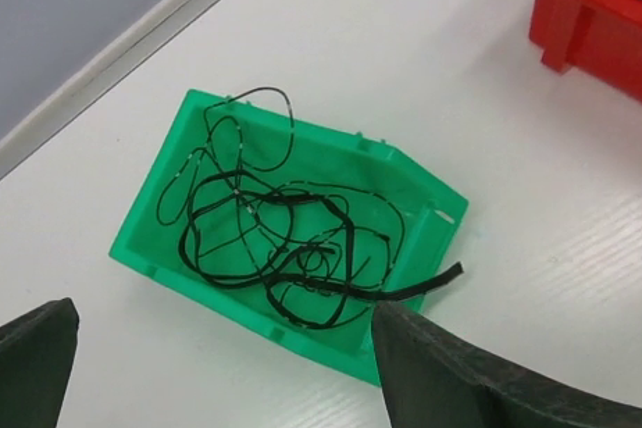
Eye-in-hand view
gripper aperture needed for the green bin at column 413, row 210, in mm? 119
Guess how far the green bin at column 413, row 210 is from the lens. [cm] 33.2
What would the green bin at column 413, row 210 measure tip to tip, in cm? 17.3
